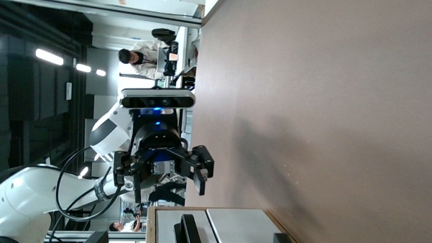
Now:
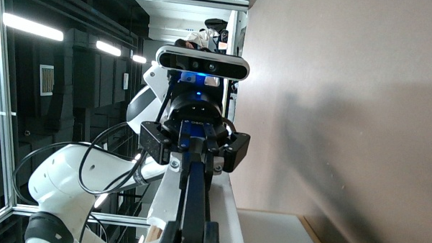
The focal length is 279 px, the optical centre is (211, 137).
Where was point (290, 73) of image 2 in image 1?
[247, 91]
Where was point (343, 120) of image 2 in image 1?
[294, 131]
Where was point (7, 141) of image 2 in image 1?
out of view
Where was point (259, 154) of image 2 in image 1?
[220, 161]
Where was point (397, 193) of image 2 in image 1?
[334, 183]
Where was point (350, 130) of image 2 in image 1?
[300, 139]
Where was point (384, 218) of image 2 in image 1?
[327, 202]
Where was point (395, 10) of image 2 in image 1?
[326, 54]
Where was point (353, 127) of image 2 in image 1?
[302, 137]
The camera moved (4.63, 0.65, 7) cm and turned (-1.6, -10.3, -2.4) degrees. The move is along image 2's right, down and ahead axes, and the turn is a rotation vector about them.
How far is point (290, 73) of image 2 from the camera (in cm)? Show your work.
In image 1: (247, 91)
Lens distortion: small
With the camera's turn undone = (247, 91) rotated by (1.6, 10.3, 2.4) degrees = (302, 84)
Shift in x = 302 − 290 = 12 px
Pixels from centre = 302 − 211 = 91 px
Depth = (focal length × move right − pixels from centre × move ahead) ÷ shift = (279 × 4.63 − 91 × 7) ÷ 12 = (1291.77 − 637) ÷ 12 = 654.77 ÷ 12 = 54.6 cm
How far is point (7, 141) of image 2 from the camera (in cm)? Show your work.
In image 1: out of view, so can't triangulate
Estimated depth ≈ 142.9 cm
